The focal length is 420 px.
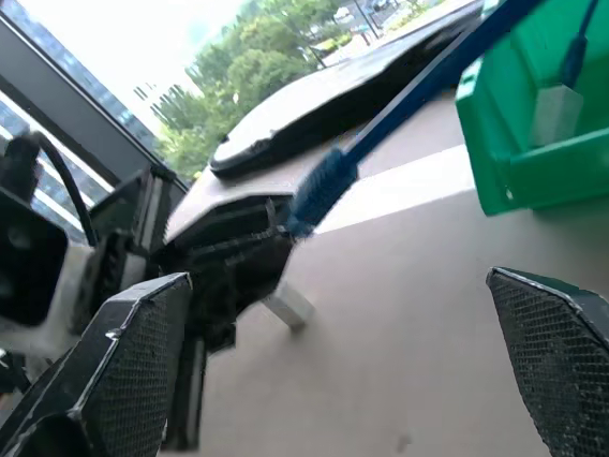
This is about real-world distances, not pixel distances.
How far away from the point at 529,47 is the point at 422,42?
17.8cm

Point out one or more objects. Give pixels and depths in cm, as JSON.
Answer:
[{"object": "white coupler", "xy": [288, 304], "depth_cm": 29.8}]

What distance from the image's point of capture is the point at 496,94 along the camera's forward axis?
0.766ft

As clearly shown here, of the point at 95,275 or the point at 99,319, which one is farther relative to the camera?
the point at 95,275

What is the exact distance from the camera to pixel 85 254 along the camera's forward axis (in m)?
0.171

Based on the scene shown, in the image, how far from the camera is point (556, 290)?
0.077m

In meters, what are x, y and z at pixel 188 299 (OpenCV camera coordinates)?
(-0.029, 0.018, 0.103)

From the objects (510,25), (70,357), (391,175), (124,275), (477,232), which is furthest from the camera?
(391,175)

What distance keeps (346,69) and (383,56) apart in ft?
0.338

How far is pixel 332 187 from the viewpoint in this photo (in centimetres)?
13.3

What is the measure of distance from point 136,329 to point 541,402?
0.077 m

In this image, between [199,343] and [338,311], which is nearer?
[199,343]

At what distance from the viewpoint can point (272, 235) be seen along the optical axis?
15.5cm

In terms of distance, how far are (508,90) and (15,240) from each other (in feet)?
0.850

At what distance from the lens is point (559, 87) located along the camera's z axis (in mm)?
254

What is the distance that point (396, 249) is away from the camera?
30.2 cm

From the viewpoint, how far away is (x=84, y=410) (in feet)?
0.185

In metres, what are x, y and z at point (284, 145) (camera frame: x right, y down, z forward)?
(-0.027, -0.114, 0.583)
